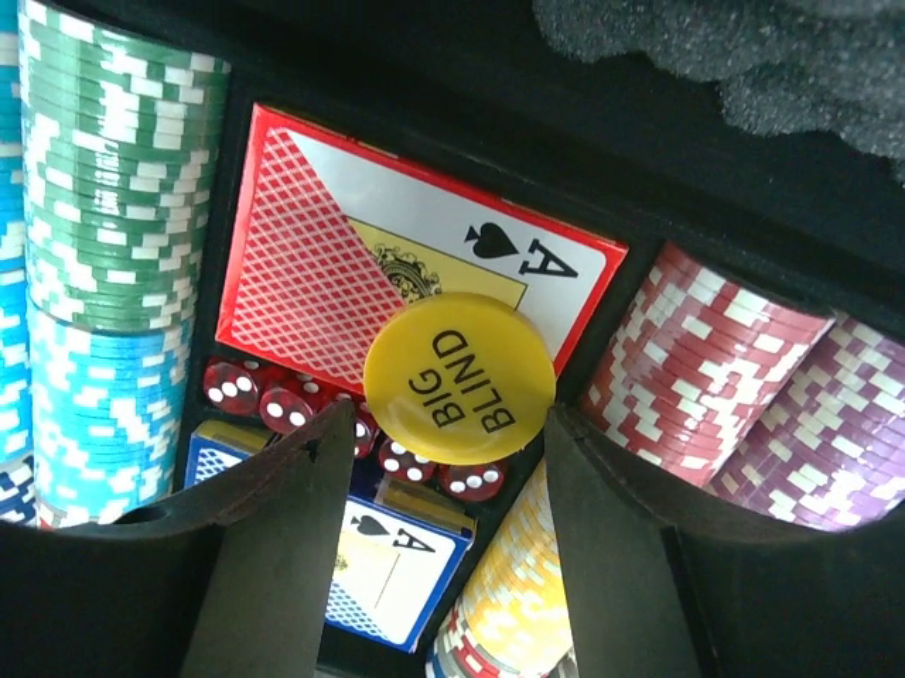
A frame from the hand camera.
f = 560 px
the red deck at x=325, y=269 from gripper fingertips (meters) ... 0.050
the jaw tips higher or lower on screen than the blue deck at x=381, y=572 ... higher
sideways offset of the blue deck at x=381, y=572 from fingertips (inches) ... 0.9 left
